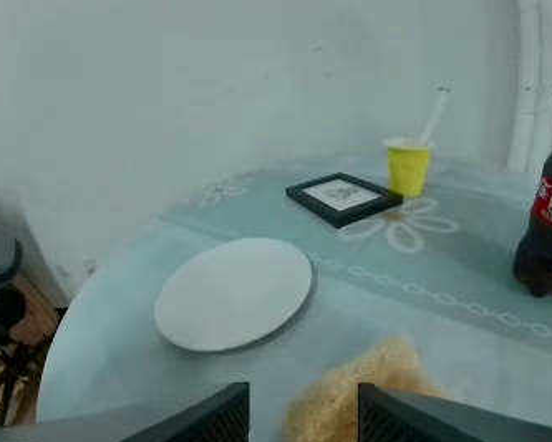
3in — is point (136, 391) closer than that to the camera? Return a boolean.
False
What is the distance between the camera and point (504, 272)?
Close to 18cm.
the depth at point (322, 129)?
Approximately 75cm.
